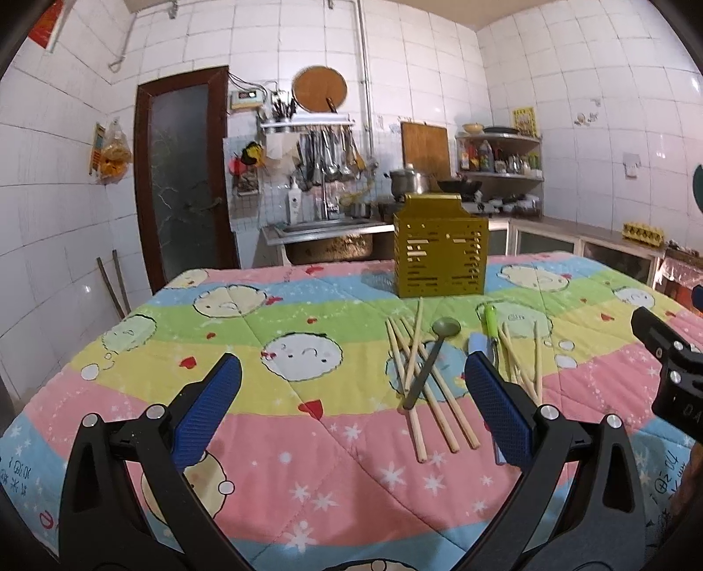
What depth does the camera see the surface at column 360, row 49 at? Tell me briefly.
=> Along the camera's viewing axis, the surface at column 360, row 49 is 1.46m out.
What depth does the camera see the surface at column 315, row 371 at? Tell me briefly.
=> Along the camera's viewing axis, the surface at column 315, row 371 is 0.27m out.
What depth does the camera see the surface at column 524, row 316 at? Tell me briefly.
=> Along the camera's viewing axis, the surface at column 524, row 316 is 0.33m out.
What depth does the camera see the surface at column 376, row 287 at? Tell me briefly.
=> Along the camera's viewing axis, the surface at column 376, row 287 is 0.48m out.
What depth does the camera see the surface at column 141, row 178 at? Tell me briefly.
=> Along the camera's viewing axis, the surface at column 141, row 178 is 1.24m out.
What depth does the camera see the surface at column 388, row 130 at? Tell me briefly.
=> Along the camera's viewing axis, the surface at column 388, row 130 is 1.73m out.
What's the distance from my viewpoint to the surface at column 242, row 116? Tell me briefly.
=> Along the camera's viewing axis, the surface at column 242, row 116 is 1.37m out.
